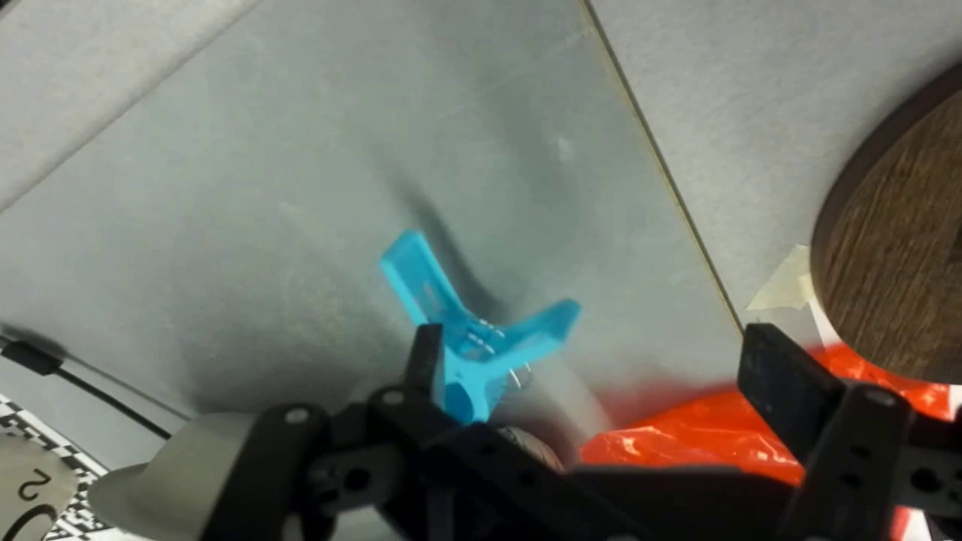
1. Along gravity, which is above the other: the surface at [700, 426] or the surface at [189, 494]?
surface at [189, 494]
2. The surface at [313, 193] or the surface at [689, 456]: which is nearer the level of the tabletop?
surface at [313, 193]
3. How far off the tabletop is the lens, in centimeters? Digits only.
21.5
